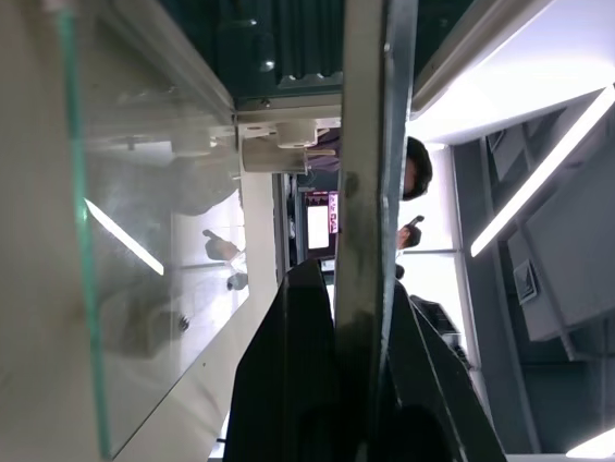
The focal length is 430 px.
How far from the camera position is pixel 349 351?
0.06 meters

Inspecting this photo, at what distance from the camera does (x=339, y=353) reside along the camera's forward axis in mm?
63

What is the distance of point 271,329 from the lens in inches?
2.79

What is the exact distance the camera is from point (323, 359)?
6.3 cm

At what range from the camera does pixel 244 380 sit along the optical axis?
0.206ft

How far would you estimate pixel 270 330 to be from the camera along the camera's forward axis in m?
0.07

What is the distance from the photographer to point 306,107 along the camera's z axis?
1.118 ft
